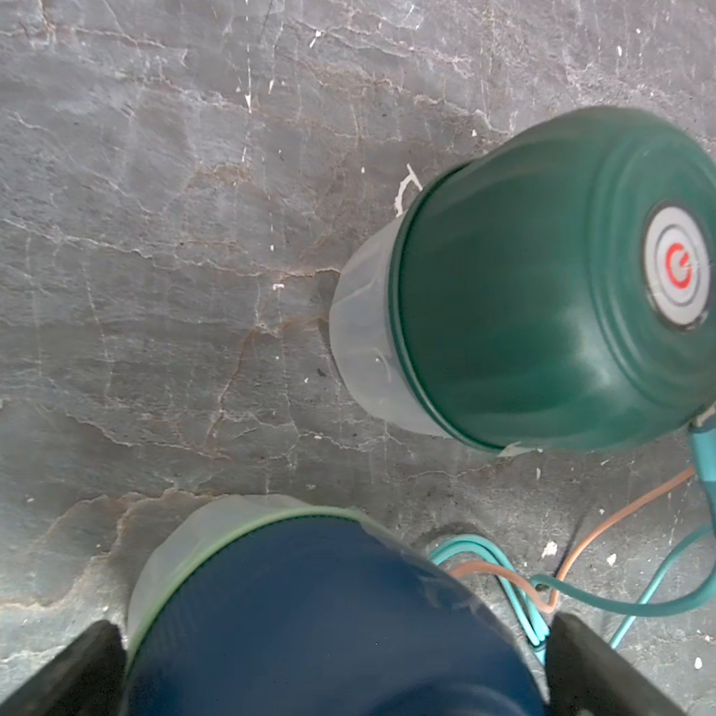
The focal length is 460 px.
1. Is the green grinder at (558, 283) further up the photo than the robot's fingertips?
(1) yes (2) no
1
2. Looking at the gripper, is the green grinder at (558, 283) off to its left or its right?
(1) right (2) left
1
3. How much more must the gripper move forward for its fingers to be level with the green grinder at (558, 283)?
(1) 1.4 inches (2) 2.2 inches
1
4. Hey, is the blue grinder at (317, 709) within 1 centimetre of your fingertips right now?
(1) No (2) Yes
1
